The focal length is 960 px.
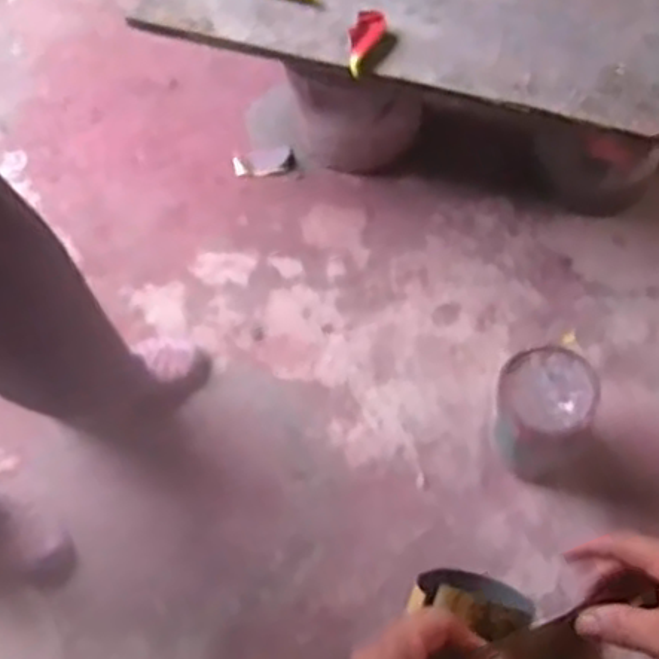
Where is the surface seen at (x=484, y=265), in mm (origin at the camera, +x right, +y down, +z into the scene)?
(294, -121, 1791)

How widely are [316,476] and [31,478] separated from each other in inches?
18.11

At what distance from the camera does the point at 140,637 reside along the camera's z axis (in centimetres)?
149.3

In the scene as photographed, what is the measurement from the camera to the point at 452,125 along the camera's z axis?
6.148 ft

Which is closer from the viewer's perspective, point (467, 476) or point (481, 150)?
point (467, 476)

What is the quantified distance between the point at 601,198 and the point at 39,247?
108.8 cm

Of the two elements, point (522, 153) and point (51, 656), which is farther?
point (522, 153)

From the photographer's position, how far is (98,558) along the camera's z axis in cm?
153.5

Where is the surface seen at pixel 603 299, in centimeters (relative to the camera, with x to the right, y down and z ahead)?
(50.6, -5.5, 172.0)

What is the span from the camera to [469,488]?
64.50 inches

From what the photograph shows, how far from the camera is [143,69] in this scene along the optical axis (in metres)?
2.28

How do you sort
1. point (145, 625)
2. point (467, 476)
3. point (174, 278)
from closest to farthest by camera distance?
point (145, 625) → point (467, 476) → point (174, 278)

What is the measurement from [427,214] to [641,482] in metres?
0.67

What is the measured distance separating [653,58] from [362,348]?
2.386 ft

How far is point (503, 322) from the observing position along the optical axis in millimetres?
1712

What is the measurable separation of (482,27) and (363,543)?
90.5 cm

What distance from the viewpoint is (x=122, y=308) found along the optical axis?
5.828 feet

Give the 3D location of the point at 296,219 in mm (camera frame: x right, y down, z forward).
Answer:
(-60, -215, 1908)

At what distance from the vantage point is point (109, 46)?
230.7 cm

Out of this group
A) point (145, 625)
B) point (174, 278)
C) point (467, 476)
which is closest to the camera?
point (145, 625)

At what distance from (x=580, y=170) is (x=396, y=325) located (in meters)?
0.48

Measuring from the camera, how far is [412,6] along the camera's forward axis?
171.1cm
